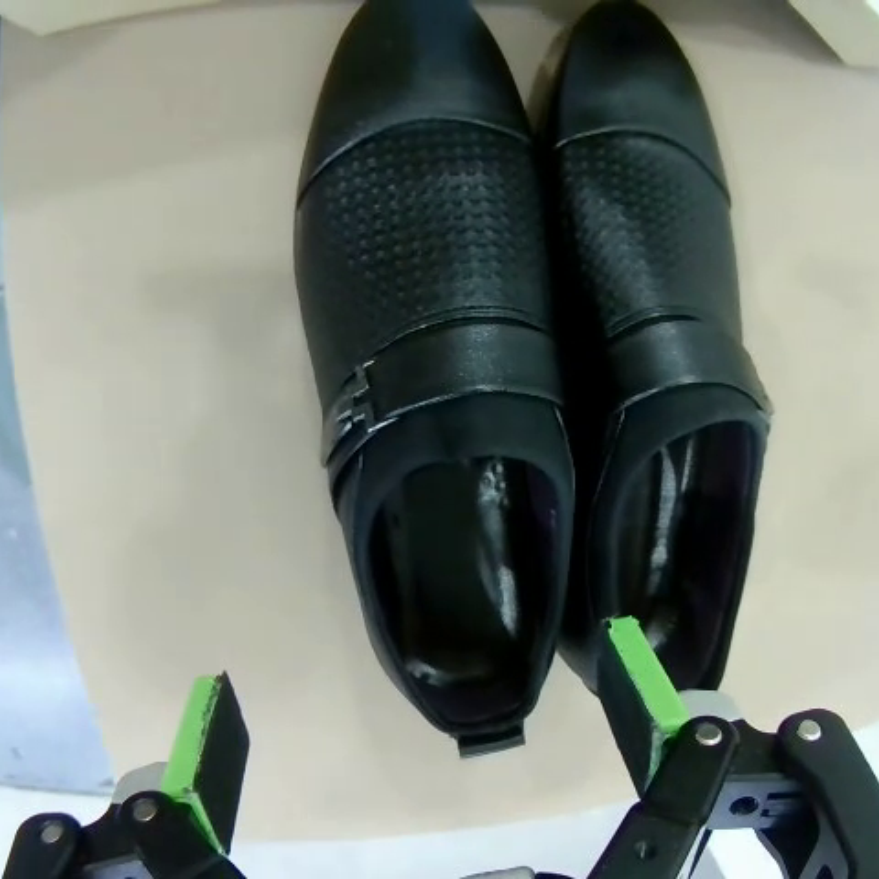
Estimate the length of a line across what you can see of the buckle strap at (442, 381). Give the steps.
Physical size ≈ 7.3 cm
Endpoints: (325, 418), (554, 348)
Size in pixels = √((554 − 325)² + (418 − 348)²) = 239 px
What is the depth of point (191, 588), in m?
0.288
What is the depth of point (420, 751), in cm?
32.3
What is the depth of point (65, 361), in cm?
25.4
